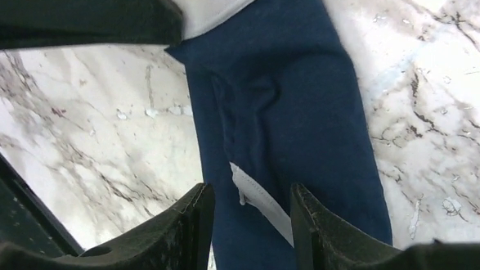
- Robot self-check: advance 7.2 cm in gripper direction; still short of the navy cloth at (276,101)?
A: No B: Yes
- A: No
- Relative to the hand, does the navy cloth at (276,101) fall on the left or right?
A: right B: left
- A: right
